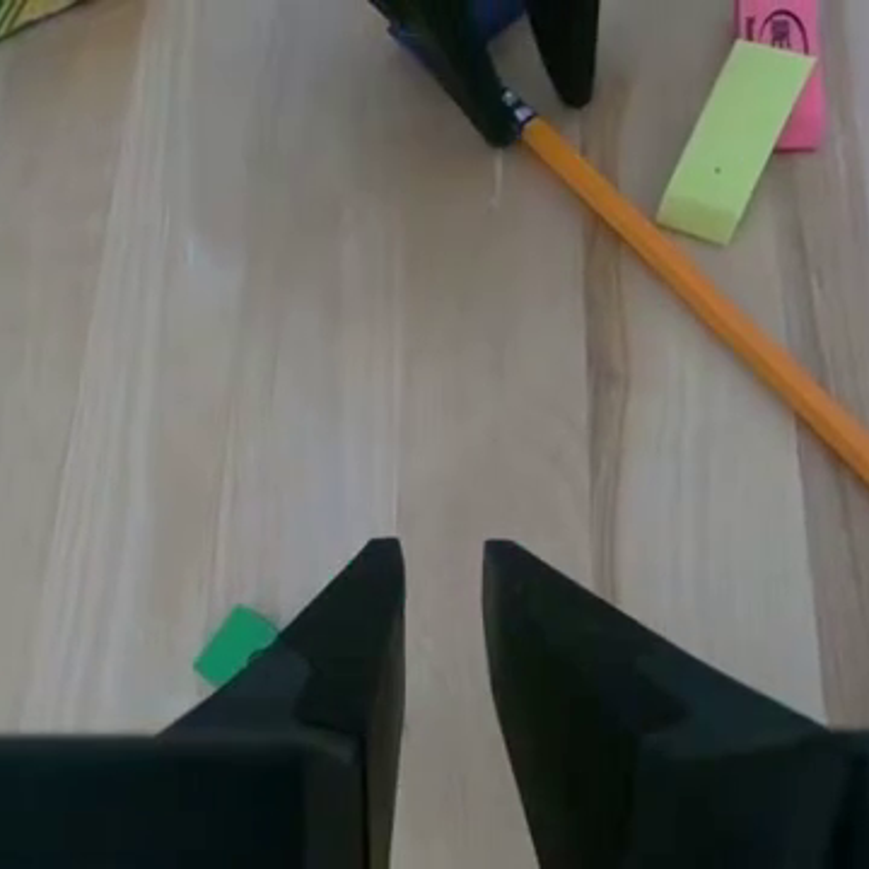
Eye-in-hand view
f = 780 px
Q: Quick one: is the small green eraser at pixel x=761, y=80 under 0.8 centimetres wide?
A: no
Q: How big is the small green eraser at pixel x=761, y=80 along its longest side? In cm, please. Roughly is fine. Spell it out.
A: five centimetres
